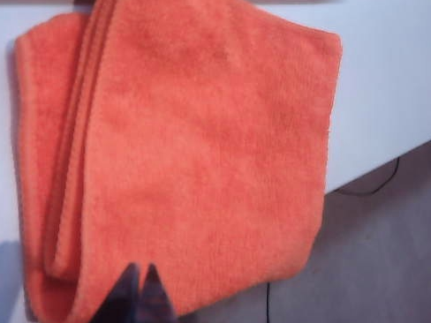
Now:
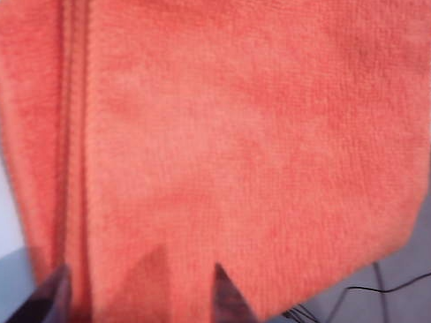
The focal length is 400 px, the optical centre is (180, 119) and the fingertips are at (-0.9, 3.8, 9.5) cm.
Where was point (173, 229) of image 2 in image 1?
[141, 220]
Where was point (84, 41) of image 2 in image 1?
[96, 67]
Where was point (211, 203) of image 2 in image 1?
[169, 206]
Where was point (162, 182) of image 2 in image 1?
[138, 182]
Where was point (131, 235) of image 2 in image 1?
[112, 216]
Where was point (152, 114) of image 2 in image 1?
[134, 130]
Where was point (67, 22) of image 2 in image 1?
[83, 52]
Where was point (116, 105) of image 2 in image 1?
[110, 118]
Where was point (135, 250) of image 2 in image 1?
[113, 229]
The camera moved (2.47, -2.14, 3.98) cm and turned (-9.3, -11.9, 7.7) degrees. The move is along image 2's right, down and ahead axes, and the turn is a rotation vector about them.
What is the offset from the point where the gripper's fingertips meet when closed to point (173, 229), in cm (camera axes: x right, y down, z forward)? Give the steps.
Same point in image 1: (141, 220)
Lens distortion: small
With the camera's turn undone = (141, 220) rotated by (9.3, 11.9, -7.7) degrees = (234, 152)
Disparity in y = 152 − 229 = -77 px
Pixels from centre = 152 − 119 = 33 px
Depth = (focal length × move down − pixels from centre × move ahead) ÷ disparity = (400 × (-2.14) − 33 × 3.98) ÷ (-77) = (-856 − 131.34) ÷ (-77) = -987.34 ÷ (-77) = 12.8 cm
Right of the camera = (x − centre x) × depth ÷ focal length = (173 − 180) × 12.8 ÷ 400 = -0.2 cm
Down from the camera = (y − centre y) × depth ÷ focal length = (229 − 119) × 12.8 ÷ 400 = 3.5 cm
From the fingertips = (right, down, depth) − fingertips = (-0.2, 3.5, 12.8) − (-0.9, 3.8, 9.5) = (0.7, -0.3, 3.3) cm
Would closing now pinch that exact spot? no
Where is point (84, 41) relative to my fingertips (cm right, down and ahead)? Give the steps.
Same point in image 1: (96, 67)
Lens distortion: small
With the camera's turn undone = (96, 67) rotated by (9.3, 11.9, -7.7) degrees = (168, 7)
Disparity in x = 168 − 84 = 84 px
Pixels from centre = 168 − 180 = -12 px
Depth = (focal length × move right − pixels from centre × move ahead) ÷ disparity = (400 × 2.47 − (-12) × 3.98) ÷ 84 = (988 − (-47.76)) ÷ 84 = 1035.76 ÷ 84 = 12.3 cm
Right of the camera = (x − centre x) × depth ÷ focal length = (84 − 180) × 12.3 ÷ 400 = -3.0 cm
Down from the camera = (y − centre y) × depth ÷ focal length = (41 − 119) × 12.3 ÷ 400 = -2.4 cm
From the fingertips = (right, down, depth) − fingertips = (-3.0, -2.4, 12.3) − (-0.9, 3.8, 9.5) = (-2.1, -6.2, 2.8) cm
Would closing now pinch that exact spot? no
